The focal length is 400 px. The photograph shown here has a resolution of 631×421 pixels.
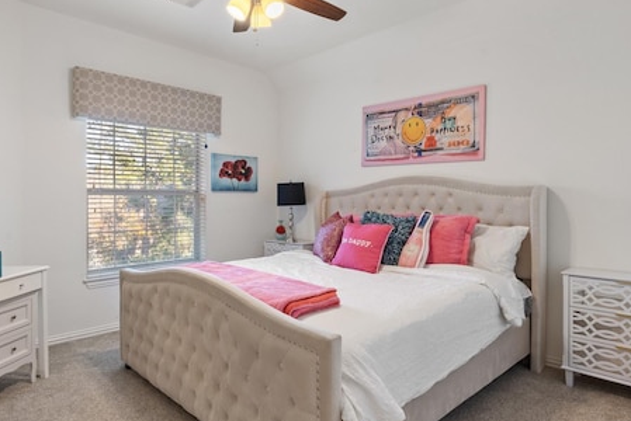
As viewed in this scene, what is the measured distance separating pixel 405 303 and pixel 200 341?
1.06m

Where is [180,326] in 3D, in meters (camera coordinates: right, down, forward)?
(-0.75, 0.64, 2.21)

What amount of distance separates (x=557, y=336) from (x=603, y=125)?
1.50m

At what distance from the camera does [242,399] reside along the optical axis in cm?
176

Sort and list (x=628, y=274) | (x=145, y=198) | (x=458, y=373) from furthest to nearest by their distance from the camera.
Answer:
(x=145, y=198)
(x=628, y=274)
(x=458, y=373)

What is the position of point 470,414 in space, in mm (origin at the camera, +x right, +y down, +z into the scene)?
(865, 1148, 2329)

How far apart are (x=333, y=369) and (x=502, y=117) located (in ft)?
8.57

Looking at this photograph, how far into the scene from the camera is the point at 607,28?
8.85 ft

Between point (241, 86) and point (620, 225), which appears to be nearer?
point (620, 225)

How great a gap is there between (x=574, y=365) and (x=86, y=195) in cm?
394

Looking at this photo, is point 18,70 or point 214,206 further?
point 214,206

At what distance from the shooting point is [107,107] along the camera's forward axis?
3469 mm

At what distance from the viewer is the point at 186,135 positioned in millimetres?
4193

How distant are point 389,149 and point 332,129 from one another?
805 millimetres

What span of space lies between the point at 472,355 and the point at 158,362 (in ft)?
5.97

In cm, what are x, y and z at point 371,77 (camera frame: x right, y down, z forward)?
(55, -133, 402)

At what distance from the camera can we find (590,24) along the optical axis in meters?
2.76

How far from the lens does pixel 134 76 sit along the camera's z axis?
3681 mm

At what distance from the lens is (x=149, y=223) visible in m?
3.96

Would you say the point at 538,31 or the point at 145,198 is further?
the point at 145,198

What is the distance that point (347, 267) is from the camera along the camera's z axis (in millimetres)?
3074

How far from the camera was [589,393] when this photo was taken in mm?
2597

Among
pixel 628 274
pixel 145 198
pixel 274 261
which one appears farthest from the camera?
pixel 145 198
